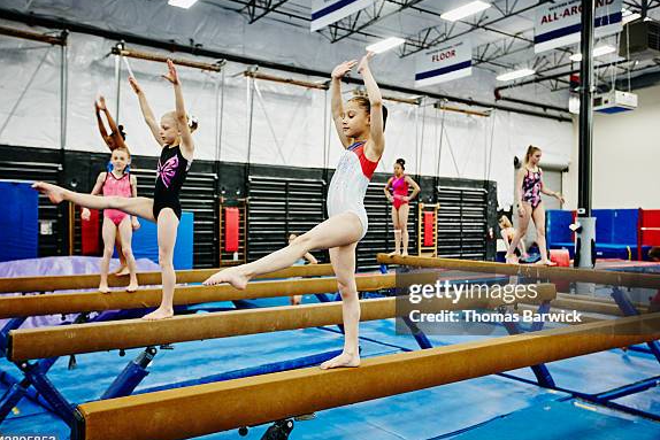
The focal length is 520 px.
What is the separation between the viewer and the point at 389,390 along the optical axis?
2.44 m

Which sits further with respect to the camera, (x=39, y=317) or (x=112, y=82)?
(x=112, y=82)

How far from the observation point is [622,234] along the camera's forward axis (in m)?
14.7

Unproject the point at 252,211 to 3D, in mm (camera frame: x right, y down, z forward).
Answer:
(-1830, -190, 12283)

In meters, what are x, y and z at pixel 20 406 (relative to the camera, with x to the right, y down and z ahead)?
(-2.46, 1.48, 4.14)

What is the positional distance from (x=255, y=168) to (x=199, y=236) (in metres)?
2.12

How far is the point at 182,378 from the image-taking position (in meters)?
4.84

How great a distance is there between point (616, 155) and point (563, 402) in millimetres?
16639

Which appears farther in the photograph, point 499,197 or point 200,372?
point 499,197

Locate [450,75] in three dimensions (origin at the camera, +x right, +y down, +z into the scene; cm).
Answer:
(269, -324, 1165)

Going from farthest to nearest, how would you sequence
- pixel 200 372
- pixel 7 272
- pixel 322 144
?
pixel 322 144
pixel 7 272
pixel 200 372

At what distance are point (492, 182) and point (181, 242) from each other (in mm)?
11157

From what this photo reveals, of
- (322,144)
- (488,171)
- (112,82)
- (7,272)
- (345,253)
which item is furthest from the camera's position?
(488,171)

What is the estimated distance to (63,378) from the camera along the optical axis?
4761 mm

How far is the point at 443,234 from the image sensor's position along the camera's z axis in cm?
1563

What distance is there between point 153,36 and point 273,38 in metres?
2.92

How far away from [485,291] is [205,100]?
8.77 m

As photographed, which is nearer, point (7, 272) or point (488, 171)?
point (7, 272)

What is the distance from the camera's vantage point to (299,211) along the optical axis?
1302cm

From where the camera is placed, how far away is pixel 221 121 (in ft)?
39.2

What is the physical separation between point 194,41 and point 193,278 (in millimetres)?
8009

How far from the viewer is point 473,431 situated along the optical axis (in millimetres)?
3601

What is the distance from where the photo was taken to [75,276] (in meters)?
4.67
